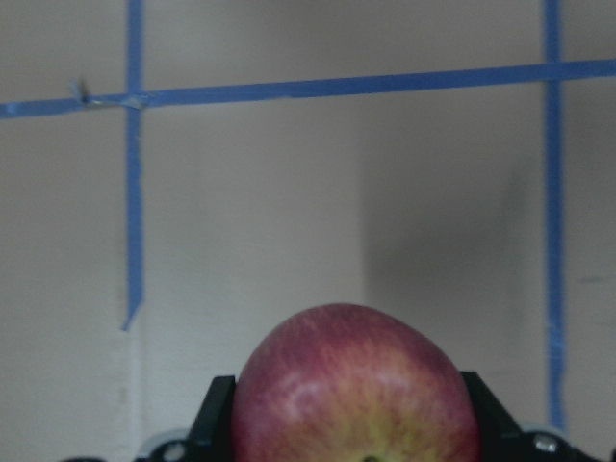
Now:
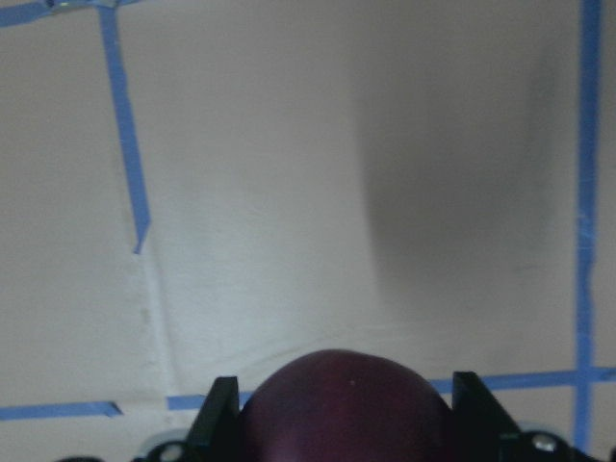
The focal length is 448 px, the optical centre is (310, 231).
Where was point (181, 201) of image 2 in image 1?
[175, 283]
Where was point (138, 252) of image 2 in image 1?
[126, 329]
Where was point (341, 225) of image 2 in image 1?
hidden
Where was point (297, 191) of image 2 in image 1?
[286, 281]
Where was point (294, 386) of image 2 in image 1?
moved
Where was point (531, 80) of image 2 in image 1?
[502, 199]
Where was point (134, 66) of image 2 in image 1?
[150, 159]
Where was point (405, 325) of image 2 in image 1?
hidden
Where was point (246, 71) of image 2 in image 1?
[250, 171]
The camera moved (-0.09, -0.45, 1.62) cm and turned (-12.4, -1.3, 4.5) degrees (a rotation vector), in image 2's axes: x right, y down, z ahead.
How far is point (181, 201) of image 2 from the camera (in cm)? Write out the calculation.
In image 1: (175, 283)
Lens distortion: small
Corrected for the turn = (175, 283) rotated by (12.4, 1.3, -4.5) degrees = (187, 196)
Shift in x = 187 - 181 = 6 px, too small to triangulate
Depth by eye ≈ 25.5 cm
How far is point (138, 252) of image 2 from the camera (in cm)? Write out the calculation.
In image 1: (126, 329)
Lens distortion: small
Corrected for the turn = (126, 329) rotated by (12.4, 1.3, -4.5) degrees = (147, 243)
Shift in x = 147 - 138 = 9 px, too small to triangulate
Depth by eye ≈ 26.3 cm
